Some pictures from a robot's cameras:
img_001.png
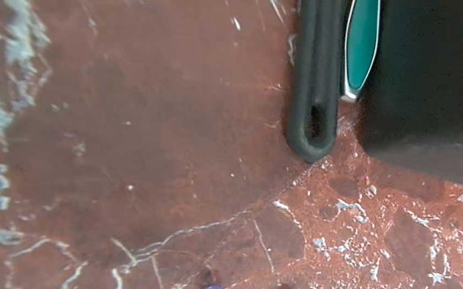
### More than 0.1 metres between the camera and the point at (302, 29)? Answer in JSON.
{"answer": true}

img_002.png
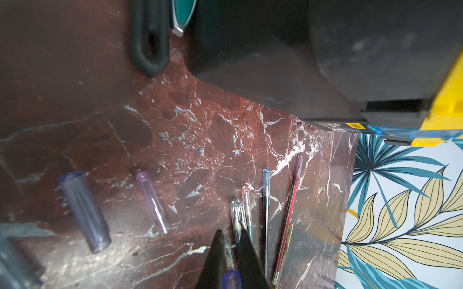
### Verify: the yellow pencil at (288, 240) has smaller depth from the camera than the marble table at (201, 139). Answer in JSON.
{"answer": false}

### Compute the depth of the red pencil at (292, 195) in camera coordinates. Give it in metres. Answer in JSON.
{"answer_m": 0.275}

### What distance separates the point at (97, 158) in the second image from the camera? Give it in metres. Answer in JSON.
{"answer_m": 0.098}

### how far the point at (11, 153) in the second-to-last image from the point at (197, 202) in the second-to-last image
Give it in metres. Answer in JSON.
{"answer_m": 0.065}

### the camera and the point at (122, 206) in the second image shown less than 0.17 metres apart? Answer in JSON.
{"answer": true}

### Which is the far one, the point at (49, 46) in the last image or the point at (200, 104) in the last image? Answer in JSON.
{"answer": "point at (200, 104) in the last image"}

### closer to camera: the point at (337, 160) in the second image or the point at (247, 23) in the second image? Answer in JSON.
{"answer": "point at (247, 23) in the second image"}

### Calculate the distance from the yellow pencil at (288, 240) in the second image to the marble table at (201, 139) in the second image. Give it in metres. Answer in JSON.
{"answer_m": 0.239}

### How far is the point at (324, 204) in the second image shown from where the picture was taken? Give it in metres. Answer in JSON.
{"answer_m": 0.423}

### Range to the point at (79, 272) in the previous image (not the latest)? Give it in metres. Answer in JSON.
{"answer_m": 0.157}

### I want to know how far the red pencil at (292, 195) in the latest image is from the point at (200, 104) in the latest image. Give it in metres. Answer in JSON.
{"answer_m": 0.218}

